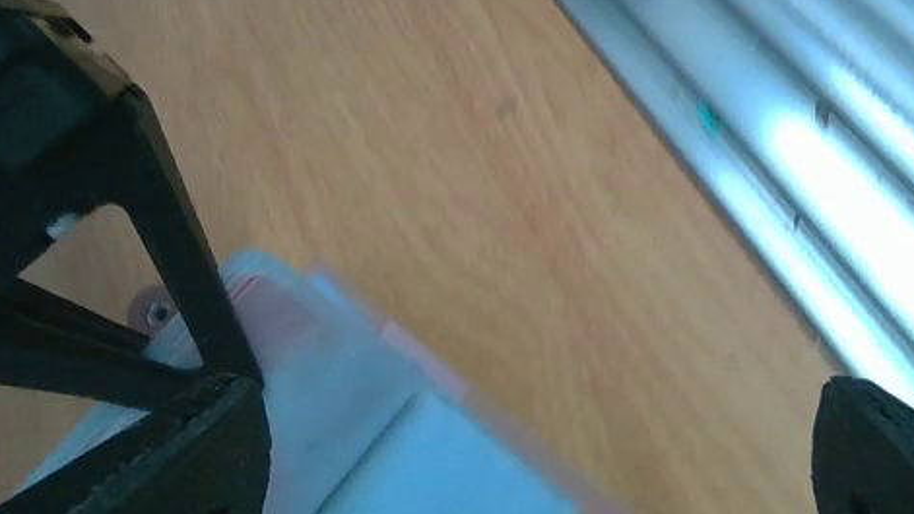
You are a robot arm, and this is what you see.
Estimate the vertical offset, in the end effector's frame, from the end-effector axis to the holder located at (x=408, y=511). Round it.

Down by 9 cm.

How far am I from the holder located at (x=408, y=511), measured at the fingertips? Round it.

11 cm.

